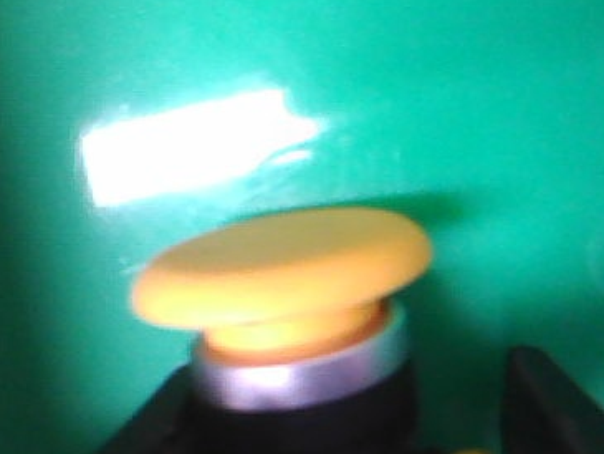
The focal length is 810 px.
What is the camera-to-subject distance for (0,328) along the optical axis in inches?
5.15

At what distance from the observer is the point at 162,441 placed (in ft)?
0.334

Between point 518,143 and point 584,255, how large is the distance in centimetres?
1.9

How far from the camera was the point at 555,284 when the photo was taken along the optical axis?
11.9cm

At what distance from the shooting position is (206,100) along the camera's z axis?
0.122 m

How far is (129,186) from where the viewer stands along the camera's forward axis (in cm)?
12.5

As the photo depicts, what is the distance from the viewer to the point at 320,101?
0.393ft

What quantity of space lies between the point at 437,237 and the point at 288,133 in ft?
0.089

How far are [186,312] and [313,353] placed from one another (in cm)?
1.6

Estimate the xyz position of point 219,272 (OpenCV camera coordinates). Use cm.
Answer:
(-1.0, 0.5, 9.8)

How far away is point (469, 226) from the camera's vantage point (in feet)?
0.392

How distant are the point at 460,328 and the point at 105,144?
6.1cm

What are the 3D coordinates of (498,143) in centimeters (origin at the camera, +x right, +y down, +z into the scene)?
(2.9, -1.2, 11.7)

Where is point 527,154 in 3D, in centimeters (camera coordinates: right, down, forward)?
(3.3, -1.1, 11.7)

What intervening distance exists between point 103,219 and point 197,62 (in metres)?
0.028

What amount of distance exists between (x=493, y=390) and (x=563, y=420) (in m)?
0.024

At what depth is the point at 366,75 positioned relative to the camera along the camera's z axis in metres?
0.119

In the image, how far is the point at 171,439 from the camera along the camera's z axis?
104 mm
